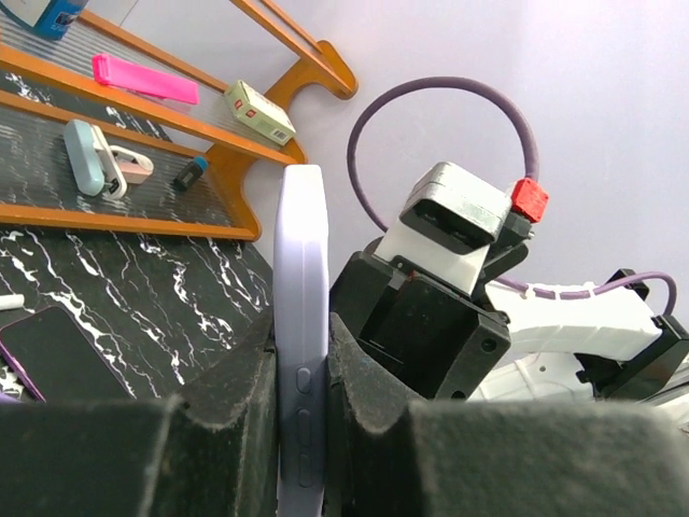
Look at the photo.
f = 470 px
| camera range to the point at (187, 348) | 535 mm |
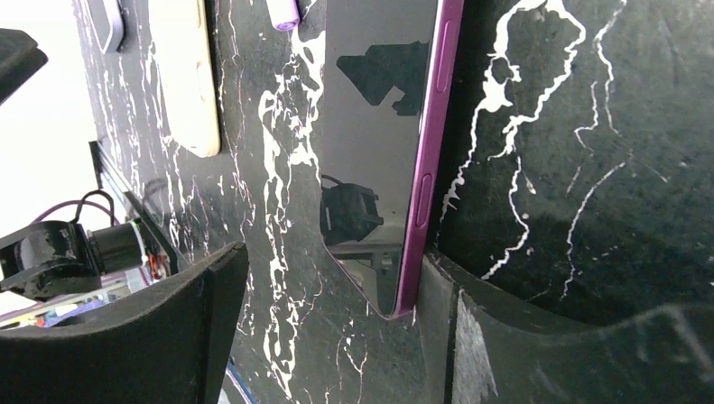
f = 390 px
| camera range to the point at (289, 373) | 276 mm |
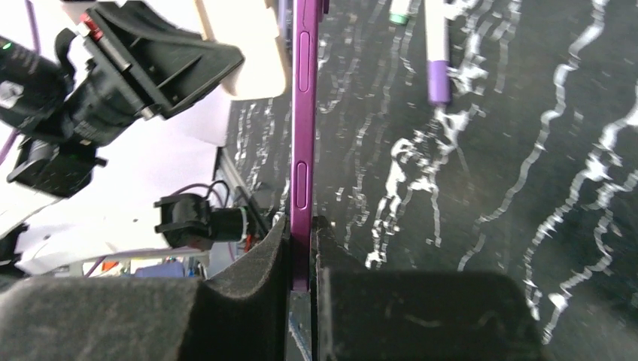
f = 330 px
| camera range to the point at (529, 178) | 182 mm |
